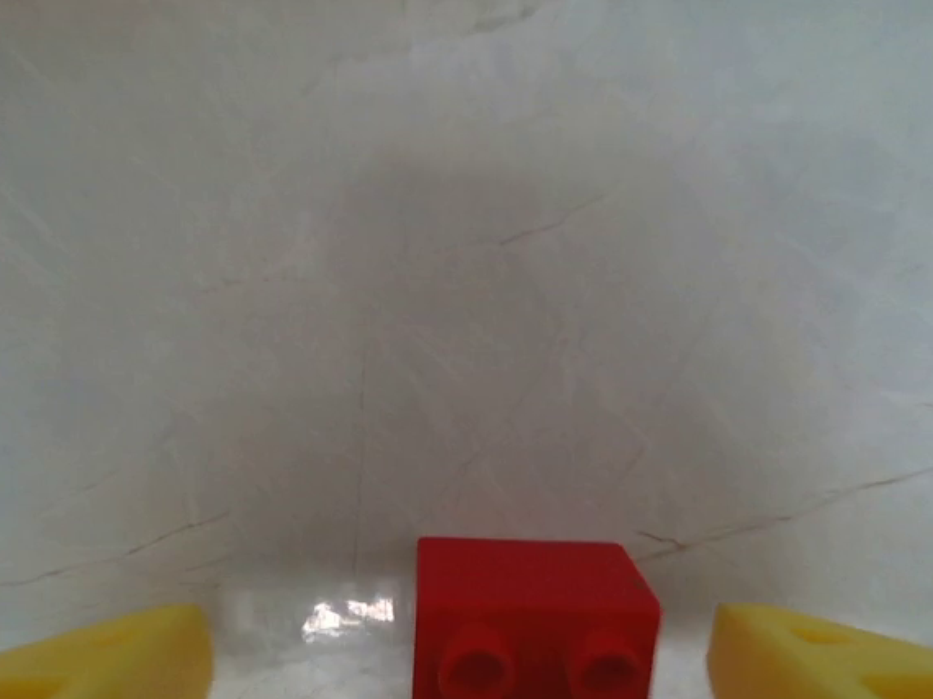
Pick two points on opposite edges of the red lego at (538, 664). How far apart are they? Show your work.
Physical span: about 3.0 cm
Endpoints: (415, 660), (652, 669)
Apparent span = sqrt((652 - 415)^2 + (669 - 660)^2) = 237 px
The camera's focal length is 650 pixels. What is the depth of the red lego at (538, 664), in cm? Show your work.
Depth = focal length * physical span / apparent span = 650 * 3.0 / 237 = 8.2 cm
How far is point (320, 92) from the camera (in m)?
0.084
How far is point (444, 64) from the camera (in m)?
0.084
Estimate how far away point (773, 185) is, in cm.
8.9
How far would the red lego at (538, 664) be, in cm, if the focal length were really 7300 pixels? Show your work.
Depth = focal length * physical span / apparent span = 7300 * 3.0 / 237 = 92.4 cm
